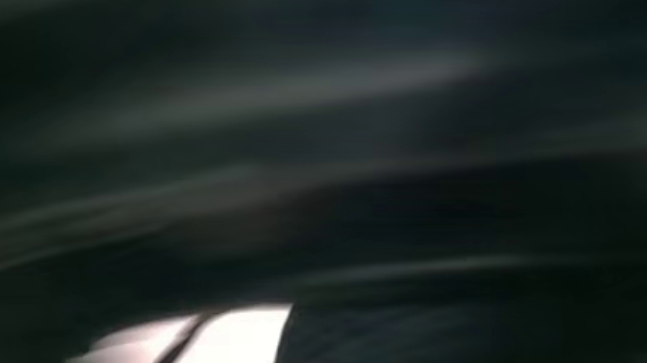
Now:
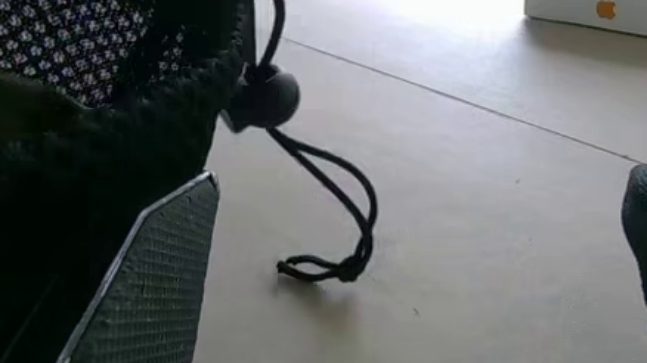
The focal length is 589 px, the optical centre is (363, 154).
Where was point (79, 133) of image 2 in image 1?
moved
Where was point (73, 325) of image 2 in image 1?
on the gripper
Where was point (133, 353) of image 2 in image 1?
on the gripper
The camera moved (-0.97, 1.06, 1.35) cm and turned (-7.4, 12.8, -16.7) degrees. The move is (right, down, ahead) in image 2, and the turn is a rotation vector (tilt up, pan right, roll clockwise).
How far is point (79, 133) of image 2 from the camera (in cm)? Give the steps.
In image 1: it moved, so can't triangulate
Depth: about 6.1 cm
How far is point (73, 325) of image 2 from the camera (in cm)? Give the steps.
In image 1: it moves with the camera, so can't triangulate
Depth: about 5.7 cm
